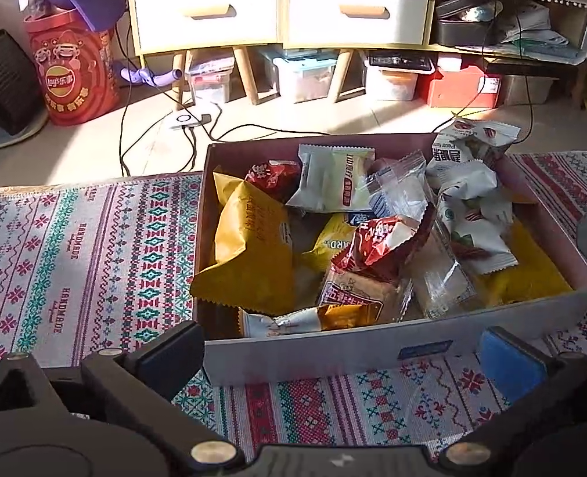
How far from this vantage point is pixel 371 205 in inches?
11.17

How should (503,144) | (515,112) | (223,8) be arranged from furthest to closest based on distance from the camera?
(515,112) > (223,8) > (503,144)

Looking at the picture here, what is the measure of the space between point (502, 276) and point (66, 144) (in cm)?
114.9

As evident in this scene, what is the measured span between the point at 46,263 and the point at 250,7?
34.33 inches

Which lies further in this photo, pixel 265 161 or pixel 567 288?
pixel 265 161

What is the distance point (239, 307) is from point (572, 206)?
1.064 ft

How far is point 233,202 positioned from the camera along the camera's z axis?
273mm

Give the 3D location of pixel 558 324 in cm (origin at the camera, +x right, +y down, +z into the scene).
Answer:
(16.9, 5.7, 23.8)

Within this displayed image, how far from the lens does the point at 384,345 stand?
0.723ft

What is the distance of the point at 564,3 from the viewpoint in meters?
0.932

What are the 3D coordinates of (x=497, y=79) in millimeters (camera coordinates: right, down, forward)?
(589, -467, 1105)

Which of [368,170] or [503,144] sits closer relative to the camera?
[503,144]

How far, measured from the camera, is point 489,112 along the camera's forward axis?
45.38 inches

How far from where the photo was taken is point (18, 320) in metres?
0.265

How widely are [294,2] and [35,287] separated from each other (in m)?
0.915

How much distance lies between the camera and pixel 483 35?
39.19 inches

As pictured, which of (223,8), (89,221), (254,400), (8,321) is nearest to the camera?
(254,400)

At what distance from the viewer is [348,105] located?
3.822ft

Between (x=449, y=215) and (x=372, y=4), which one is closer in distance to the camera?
(x=449, y=215)

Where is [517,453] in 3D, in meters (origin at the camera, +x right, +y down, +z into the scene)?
(0.036, 0.037, 0.059)

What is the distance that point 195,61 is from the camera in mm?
1082

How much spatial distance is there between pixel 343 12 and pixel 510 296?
94.2 centimetres

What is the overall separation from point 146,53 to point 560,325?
1090mm
